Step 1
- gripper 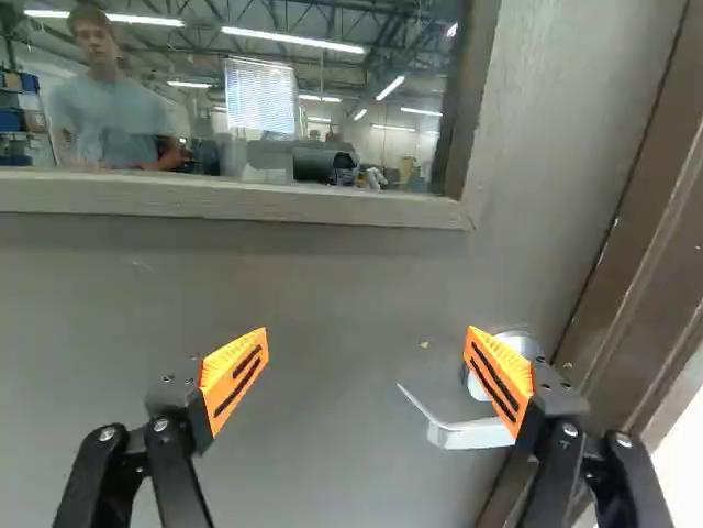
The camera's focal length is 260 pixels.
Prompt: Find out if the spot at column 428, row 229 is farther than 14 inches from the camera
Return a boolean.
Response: false

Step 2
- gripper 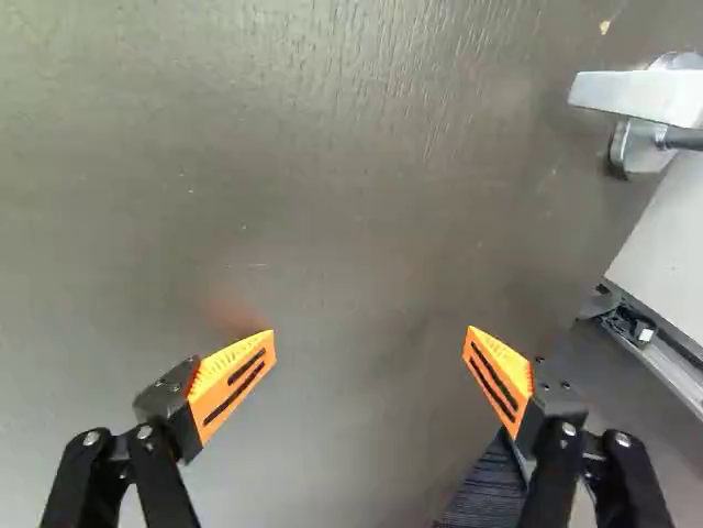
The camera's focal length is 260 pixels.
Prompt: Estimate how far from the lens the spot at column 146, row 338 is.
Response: approximately 6.0 inches

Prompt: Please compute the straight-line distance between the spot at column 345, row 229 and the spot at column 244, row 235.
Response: approximately 2.2 inches

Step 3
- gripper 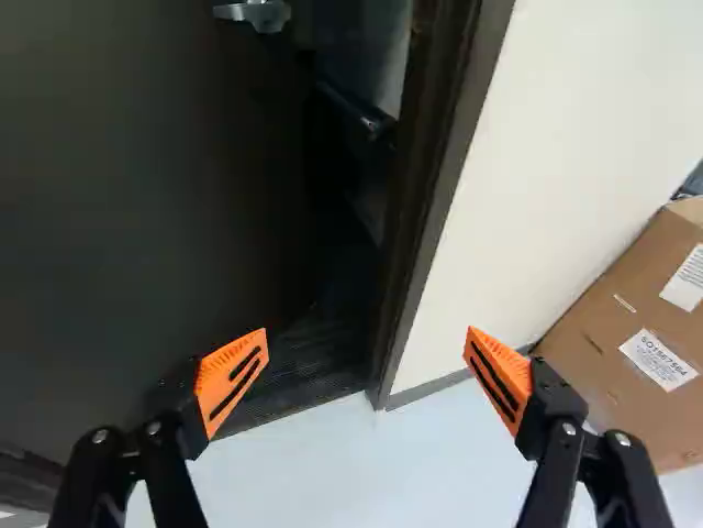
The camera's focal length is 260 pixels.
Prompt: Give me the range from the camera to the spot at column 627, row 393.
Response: approximately 30.6 inches

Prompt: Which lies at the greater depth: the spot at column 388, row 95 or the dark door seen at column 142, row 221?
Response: the spot at column 388, row 95

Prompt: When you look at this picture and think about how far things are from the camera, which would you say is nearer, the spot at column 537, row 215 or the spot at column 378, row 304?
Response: the spot at column 537, row 215

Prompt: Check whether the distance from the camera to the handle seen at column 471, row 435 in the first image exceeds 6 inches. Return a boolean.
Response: true

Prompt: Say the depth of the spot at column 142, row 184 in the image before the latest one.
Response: approximately 4.8 inches

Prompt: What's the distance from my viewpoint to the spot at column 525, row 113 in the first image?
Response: approximately 7.4 inches

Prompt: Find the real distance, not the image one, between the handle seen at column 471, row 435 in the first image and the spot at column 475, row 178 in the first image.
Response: approximately 7.7 inches

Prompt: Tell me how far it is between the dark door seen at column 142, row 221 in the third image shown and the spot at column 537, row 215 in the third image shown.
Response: approximately 31.3 inches

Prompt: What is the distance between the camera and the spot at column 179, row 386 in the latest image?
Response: approximately 4.7 inches

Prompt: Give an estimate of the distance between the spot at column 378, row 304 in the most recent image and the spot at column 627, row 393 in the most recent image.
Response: approximately 32.8 inches

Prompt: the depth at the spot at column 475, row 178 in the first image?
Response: approximately 7.5 inches

